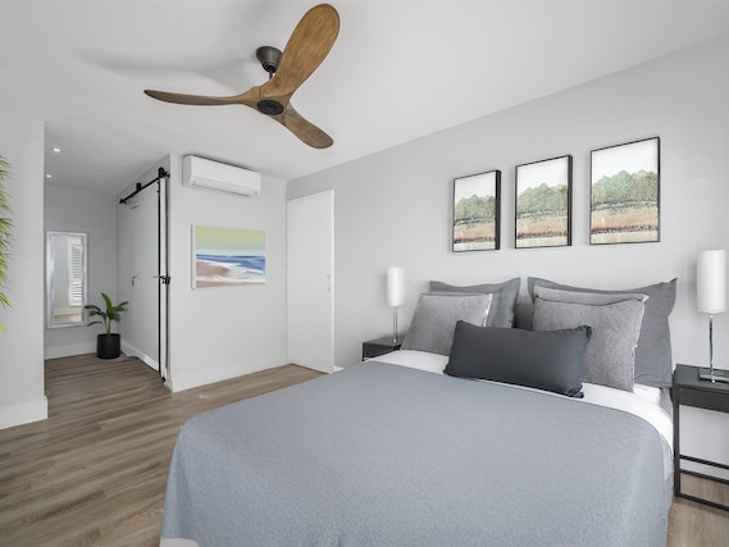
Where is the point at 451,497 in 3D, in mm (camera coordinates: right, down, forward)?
(221, 572, 861)

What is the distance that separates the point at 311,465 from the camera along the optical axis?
39.4 inches

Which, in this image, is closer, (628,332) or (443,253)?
(628,332)

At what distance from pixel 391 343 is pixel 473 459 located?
6.20ft

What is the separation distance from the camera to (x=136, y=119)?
272 centimetres

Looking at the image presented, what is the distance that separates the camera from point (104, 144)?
3185mm

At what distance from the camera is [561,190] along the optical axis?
2.35 meters

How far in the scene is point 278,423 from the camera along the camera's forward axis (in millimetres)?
1292

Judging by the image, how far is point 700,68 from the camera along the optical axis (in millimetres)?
1919

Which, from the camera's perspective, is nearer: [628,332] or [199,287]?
[628,332]

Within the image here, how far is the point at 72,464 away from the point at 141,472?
1.65 feet

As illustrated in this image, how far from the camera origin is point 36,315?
2.69m

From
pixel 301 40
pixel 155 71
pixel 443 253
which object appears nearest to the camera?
pixel 301 40

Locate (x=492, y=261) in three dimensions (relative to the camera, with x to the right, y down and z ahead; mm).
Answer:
(1022, -93, 2702)

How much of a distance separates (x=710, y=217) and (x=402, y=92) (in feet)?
6.46

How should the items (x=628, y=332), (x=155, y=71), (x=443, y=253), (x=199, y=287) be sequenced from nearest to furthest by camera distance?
(x=628, y=332)
(x=155, y=71)
(x=443, y=253)
(x=199, y=287)

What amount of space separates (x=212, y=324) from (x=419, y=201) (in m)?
2.64

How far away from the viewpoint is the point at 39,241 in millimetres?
2702

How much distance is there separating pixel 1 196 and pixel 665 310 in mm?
4443

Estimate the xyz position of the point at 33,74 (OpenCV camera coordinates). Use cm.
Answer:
(-210, -126, 210)

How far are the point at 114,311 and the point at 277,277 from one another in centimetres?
254

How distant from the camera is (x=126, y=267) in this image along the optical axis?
483cm
